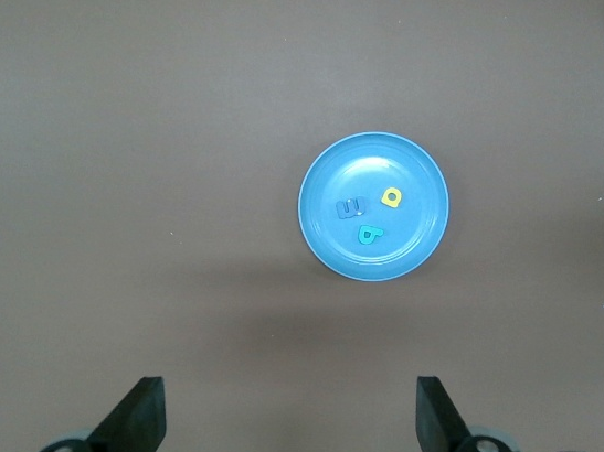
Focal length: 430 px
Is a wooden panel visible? No
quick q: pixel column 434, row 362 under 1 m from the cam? Yes
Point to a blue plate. column 327, row 243
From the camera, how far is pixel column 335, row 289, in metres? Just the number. 0.602
